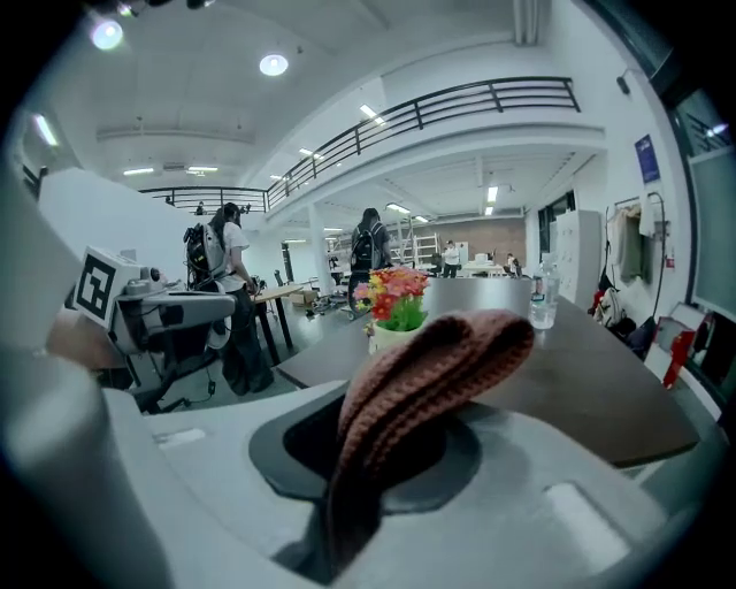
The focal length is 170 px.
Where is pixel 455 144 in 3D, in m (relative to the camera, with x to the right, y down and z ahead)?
(1.178, -2.081, 1.804)

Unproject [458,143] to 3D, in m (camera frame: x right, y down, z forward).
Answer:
(1.207, -2.092, 1.784)

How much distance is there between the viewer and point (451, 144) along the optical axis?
1.838 m

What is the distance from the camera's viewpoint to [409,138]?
205.0 centimetres

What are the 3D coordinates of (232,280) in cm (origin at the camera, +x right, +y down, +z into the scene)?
(-98.8, -10.8, 105.6)

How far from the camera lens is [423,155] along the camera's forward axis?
210.0cm

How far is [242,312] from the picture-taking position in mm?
1126

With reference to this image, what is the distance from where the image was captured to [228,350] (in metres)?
1.130

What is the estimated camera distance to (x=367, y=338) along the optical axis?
44.8cm

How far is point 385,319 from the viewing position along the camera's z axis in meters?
0.267

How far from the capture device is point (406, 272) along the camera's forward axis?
30.3 cm

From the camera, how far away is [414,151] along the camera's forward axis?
2.138 meters
